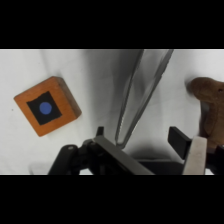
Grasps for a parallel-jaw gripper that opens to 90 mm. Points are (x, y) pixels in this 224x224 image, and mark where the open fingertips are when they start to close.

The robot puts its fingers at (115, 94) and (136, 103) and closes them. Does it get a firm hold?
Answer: Yes

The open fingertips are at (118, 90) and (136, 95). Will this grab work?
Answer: Yes

